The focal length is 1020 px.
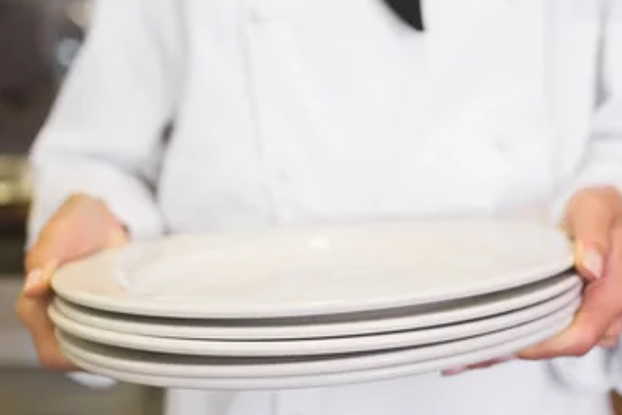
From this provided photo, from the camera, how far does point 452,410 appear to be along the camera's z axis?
731 mm

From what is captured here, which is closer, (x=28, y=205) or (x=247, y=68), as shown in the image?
(x=247, y=68)

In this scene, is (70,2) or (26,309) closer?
(26,309)

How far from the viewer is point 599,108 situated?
0.73 meters

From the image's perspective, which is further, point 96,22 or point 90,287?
point 96,22

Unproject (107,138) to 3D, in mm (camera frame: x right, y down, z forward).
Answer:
(-153, -53, 783)

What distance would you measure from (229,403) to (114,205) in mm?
167

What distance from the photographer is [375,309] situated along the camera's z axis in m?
0.50

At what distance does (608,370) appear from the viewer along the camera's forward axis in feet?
2.38

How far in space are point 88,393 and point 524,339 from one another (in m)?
0.69

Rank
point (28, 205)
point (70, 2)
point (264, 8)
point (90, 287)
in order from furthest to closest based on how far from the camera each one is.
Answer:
point (70, 2), point (28, 205), point (264, 8), point (90, 287)

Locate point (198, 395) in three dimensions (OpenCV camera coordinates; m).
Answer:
(-0.08, 0.14, 0.78)

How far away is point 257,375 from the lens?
0.50 m

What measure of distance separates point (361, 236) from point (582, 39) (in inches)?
8.9

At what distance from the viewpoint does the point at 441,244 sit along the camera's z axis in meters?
0.64

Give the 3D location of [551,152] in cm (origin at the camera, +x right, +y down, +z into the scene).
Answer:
(17, -4, 73)

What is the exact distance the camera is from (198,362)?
516mm

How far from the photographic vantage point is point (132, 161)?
795 millimetres

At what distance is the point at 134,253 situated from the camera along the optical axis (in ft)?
2.16

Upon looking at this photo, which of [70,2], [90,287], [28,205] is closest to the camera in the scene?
[90,287]

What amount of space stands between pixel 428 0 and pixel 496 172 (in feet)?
0.42

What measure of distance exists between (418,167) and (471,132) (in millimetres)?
45

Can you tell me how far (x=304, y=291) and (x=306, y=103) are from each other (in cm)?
19
